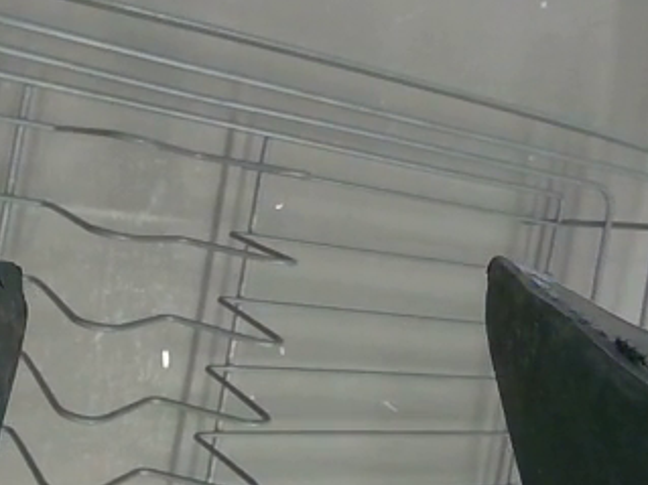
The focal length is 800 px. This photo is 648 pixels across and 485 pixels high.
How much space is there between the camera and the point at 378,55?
40.6 centimetres

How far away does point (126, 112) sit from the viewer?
339mm

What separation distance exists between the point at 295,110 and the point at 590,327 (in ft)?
0.94

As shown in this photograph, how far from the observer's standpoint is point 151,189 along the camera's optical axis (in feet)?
1.15

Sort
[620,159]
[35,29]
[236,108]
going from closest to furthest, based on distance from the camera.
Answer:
[35,29]
[236,108]
[620,159]

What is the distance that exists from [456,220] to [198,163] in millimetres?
160

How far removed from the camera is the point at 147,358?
0.36m

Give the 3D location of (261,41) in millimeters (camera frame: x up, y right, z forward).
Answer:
(95, -30, 367)

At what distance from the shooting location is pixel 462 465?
47.8 centimetres

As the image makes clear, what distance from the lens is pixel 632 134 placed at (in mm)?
519

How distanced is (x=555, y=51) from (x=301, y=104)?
17.6 centimetres

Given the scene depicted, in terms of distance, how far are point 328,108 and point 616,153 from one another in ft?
0.71

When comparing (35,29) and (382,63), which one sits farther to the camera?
(382,63)

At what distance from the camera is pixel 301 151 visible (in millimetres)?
390

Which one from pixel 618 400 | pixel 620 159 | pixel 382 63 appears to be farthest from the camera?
pixel 620 159

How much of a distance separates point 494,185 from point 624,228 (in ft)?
0.38

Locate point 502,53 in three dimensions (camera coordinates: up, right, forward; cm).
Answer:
(10.7, 10.0, 45.0)

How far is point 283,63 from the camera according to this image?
0.38 m

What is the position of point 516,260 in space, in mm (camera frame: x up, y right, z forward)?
(-10, 112, 478)

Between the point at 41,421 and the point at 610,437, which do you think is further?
the point at 41,421

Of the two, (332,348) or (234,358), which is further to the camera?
(332,348)

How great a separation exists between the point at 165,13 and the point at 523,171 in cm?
23.4

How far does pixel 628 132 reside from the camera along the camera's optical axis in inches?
20.33
